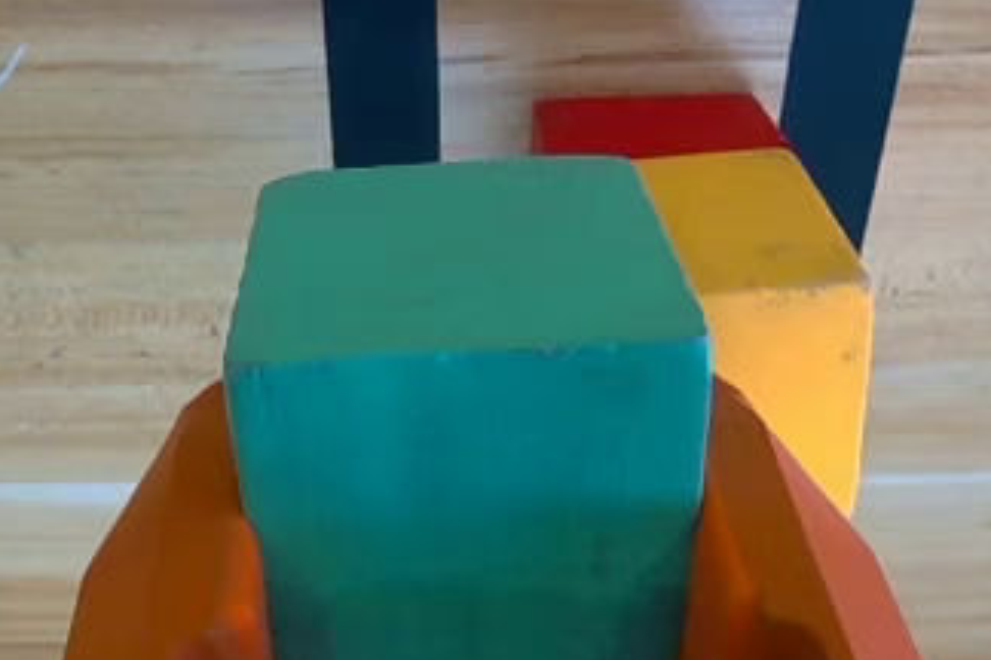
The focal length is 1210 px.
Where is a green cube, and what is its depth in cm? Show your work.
Pixel: (463, 417)
Opposite edges: (233, 435), (707, 419)
Size in the image = √((707 − 233)² + (435 − 419)²) = 474 px
True size ≈ 4.2 cm
Distance = focal length × true size / size in the image = 1210 × 4.2 / 474 = 10.7 cm
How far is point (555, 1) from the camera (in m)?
0.207
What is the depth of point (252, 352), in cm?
10.6
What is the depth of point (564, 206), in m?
0.123
